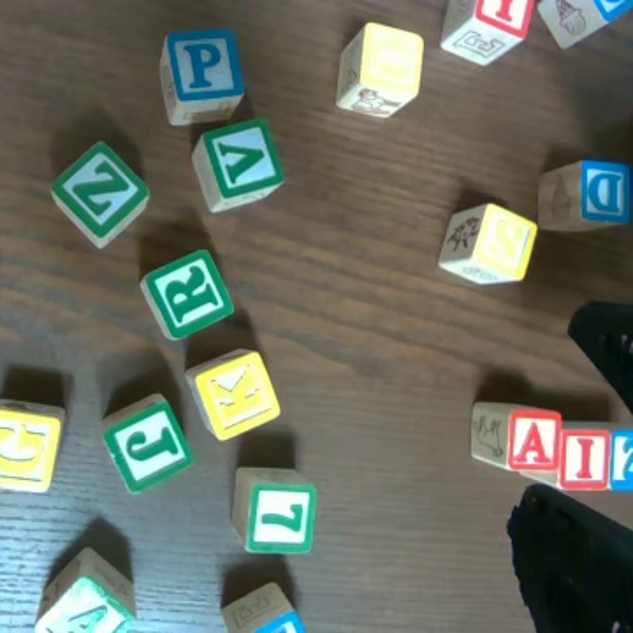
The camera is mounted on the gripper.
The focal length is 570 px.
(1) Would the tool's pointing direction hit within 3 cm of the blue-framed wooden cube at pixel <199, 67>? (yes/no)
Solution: No.
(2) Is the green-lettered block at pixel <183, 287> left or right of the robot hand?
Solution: Left.
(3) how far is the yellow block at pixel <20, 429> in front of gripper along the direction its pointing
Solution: Approx. 0.111 m.
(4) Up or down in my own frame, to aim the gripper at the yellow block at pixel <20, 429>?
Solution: Down.
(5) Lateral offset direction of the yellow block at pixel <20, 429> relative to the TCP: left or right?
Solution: Left.
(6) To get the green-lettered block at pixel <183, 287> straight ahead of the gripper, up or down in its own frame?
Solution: Down.
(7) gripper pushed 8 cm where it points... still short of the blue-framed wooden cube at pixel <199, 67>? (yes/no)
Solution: Yes.
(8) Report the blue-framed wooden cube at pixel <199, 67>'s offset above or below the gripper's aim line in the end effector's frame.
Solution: 0.061 m up.
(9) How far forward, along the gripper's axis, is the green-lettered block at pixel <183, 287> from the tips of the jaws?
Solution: Approx. 0.150 m.
